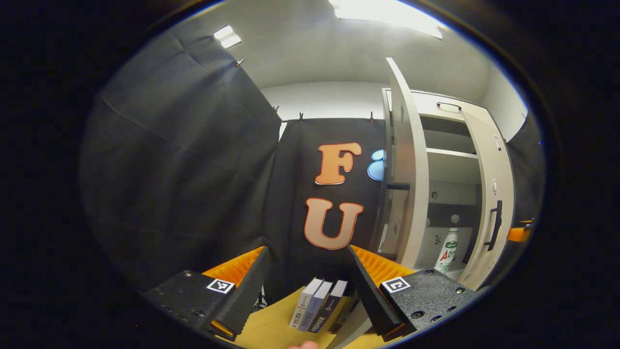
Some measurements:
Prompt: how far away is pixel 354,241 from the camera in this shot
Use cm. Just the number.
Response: 72.0

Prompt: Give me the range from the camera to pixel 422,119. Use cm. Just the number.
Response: 40.7

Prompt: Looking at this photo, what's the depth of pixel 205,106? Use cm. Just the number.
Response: 41.2

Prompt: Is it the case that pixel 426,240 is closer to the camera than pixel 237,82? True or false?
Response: True

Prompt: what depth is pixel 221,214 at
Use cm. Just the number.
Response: 54.1

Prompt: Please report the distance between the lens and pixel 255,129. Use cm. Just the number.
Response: 77.9

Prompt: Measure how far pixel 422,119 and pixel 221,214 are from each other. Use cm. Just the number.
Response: 87.2

